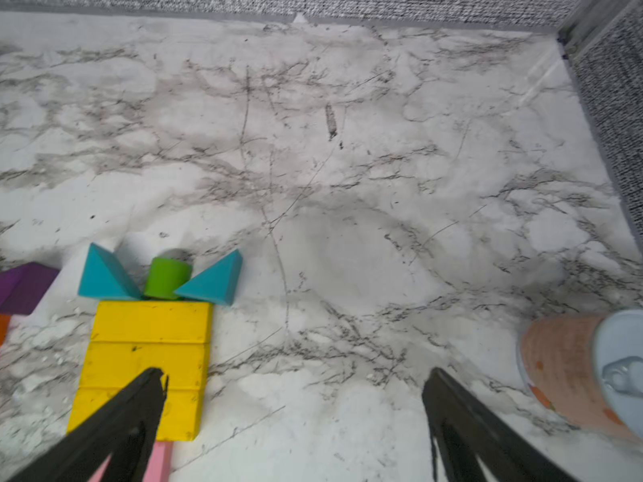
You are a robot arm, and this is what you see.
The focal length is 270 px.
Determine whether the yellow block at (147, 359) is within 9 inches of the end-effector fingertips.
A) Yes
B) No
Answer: A
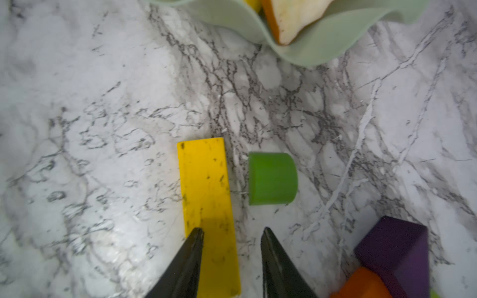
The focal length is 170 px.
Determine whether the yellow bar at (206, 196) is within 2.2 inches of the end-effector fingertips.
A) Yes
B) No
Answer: A
